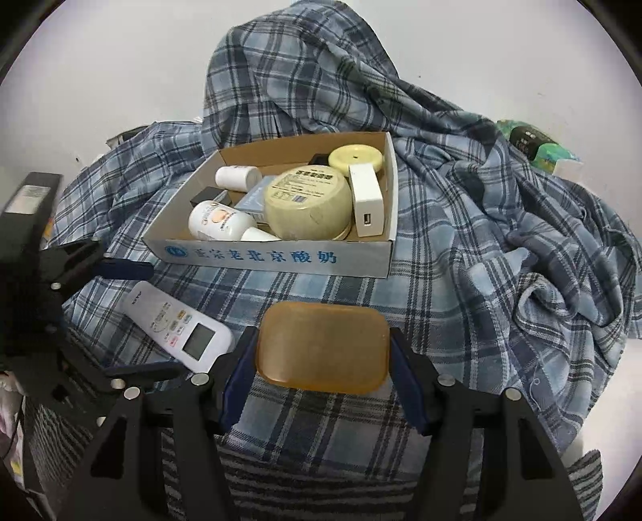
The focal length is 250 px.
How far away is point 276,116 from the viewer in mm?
278

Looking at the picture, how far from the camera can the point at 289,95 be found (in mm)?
238

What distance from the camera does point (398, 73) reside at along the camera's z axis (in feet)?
0.983

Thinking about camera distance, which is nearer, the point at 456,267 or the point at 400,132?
the point at 456,267

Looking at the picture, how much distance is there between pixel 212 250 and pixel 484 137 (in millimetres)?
291

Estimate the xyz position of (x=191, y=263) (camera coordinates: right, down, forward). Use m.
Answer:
(-0.128, -0.004, 0.221)

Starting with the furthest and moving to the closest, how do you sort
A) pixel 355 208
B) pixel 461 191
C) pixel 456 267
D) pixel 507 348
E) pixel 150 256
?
pixel 150 256 > pixel 461 191 > pixel 355 208 > pixel 456 267 > pixel 507 348

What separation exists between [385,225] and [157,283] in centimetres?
23.0

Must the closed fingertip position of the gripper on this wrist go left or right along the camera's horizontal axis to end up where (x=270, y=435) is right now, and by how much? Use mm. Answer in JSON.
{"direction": "left", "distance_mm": 31}

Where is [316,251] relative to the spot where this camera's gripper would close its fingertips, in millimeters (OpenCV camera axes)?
(-3, -47, 36)

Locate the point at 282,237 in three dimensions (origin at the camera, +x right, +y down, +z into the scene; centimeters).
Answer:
(-2.9, -2.4, 19.0)

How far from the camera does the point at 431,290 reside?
0.541 ft

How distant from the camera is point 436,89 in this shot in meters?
0.302

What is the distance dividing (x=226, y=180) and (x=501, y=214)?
30.5 cm

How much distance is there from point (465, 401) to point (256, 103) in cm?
35.1

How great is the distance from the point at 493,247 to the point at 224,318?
23.0 centimetres

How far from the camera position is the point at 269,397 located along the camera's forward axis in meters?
0.137

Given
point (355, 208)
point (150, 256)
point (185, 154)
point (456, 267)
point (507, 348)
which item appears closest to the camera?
point (507, 348)

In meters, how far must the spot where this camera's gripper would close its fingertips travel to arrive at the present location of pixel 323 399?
0.042

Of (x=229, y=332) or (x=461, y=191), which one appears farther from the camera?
(x=461, y=191)

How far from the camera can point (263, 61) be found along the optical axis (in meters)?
0.207

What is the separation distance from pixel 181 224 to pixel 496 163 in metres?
0.339

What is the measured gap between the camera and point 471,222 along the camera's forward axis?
0.621 feet

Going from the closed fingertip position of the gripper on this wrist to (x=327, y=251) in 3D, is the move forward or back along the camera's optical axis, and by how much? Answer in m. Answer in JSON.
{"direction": "forward", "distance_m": 0.034}

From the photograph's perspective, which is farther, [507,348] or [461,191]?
[461,191]

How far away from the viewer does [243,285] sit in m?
0.197

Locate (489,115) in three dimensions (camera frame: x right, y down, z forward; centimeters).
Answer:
(30.6, -27.5, 30.3)
